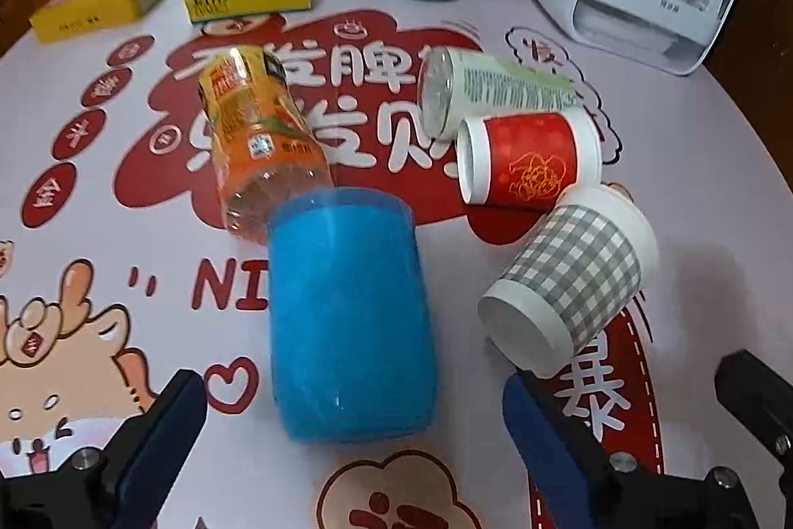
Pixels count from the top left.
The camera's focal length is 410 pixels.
(1) Would the red paper cup at column 519, row 158 be cut away before the middle if you cropped the photo bit by bit from its left side?
(a) no
(b) yes
Solution: (a) no
(2) In top-left-origin pixel coordinates, would checking whether the y of the red paper cup at column 519, row 158 exceeds the y of the blue cup at column 354, row 362 return true?
(a) yes
(b) no
Solution: (b) no
(3) If this photo were rotated 90 degrees clockwise, would the red paper cup at column 519, row 158 be above or below the blue cup at column 354, row 362?
(a) above
(b) below
Solution: (b) below
(4) Scanning the photo bottom row first and moving up, which gets encountered earlier, the blue cup at column 354, row 362 or the red paper cup at column 519, row 158?
(a) the blue cup
(b) the red paper cup
Solution: (a) the blue cup
